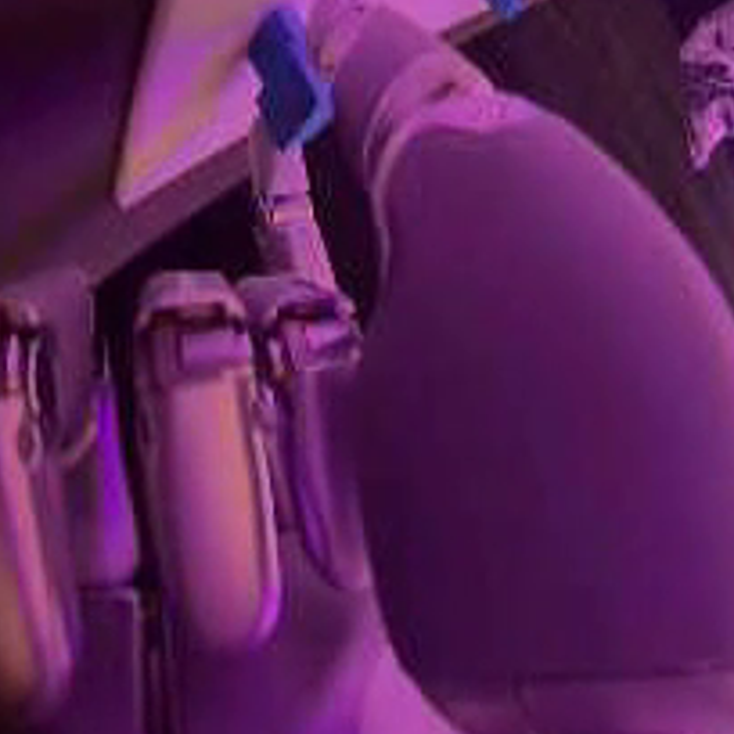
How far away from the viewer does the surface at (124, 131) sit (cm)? 11.5 cm
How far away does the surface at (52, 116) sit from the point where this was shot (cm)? 8.9 cm
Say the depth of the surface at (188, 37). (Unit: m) 0.092 m
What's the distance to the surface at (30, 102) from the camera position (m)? 0.079 m
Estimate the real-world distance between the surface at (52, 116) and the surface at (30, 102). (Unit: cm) 1.0 cm
